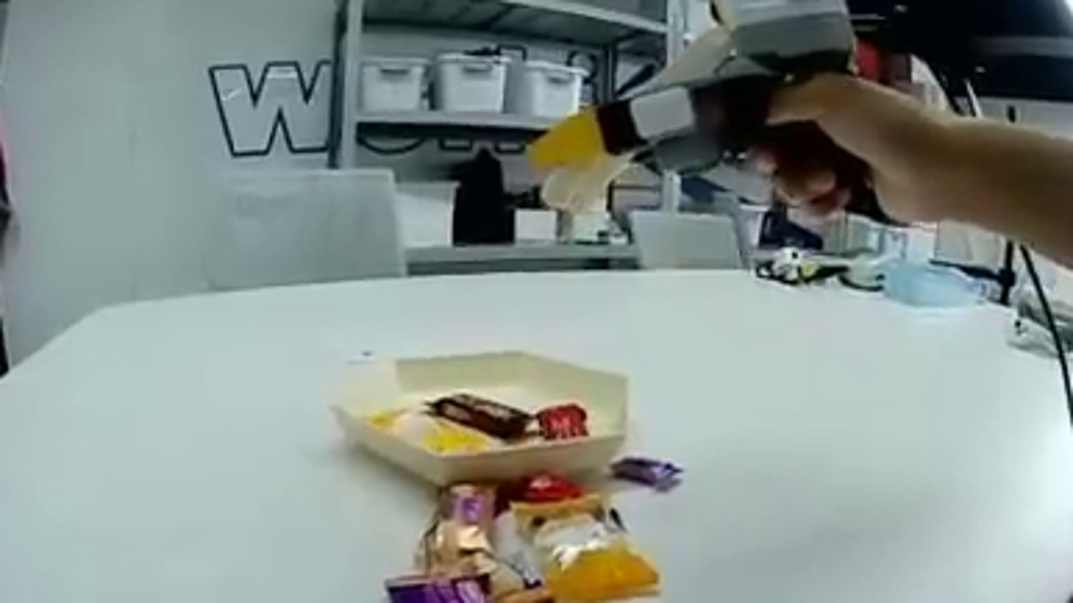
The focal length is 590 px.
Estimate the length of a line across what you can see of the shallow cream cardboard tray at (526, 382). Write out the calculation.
Actual size ≈ 20.3 cm
Edges: (344, 426), (627, 410)
Apparent size = √((627 - 344)² + (426 - 410)²) = 283 px
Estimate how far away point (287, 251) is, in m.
1.207
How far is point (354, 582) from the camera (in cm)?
25.4
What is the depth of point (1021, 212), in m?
0.205
